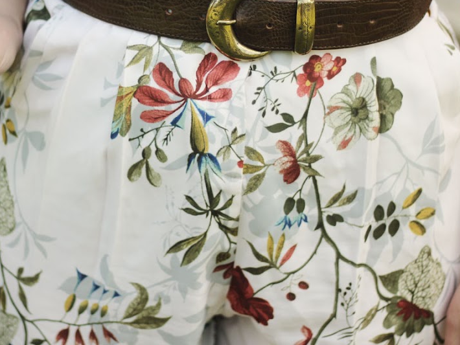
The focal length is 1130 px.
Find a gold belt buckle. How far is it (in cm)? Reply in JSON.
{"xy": [227, 20], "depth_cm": 92.9}
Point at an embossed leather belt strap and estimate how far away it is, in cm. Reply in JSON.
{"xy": [254, 14], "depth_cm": 92.7}
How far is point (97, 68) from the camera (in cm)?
97.4
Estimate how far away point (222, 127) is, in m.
0.93
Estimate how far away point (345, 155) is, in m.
0.96
